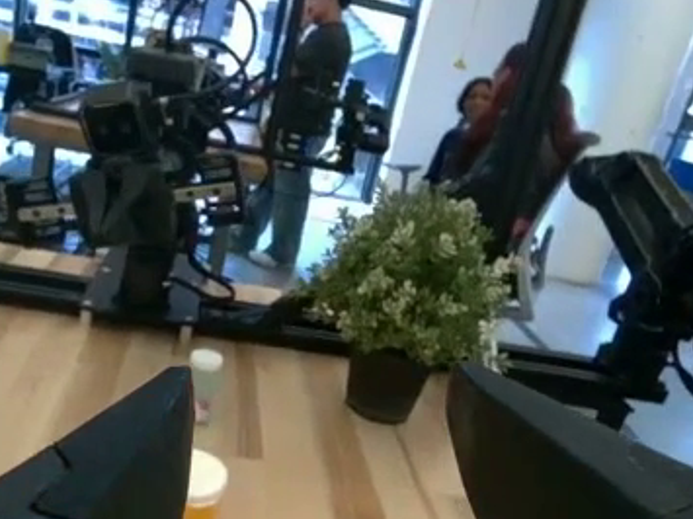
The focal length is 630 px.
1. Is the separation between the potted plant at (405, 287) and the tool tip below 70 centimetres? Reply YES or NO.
YES.
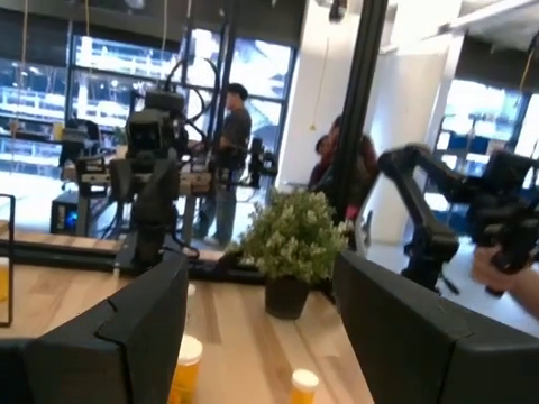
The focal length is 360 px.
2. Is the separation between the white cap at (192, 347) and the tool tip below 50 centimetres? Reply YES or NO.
YES.
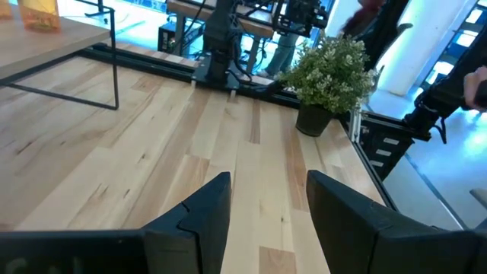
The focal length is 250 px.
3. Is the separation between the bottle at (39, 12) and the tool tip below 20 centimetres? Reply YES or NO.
NO.
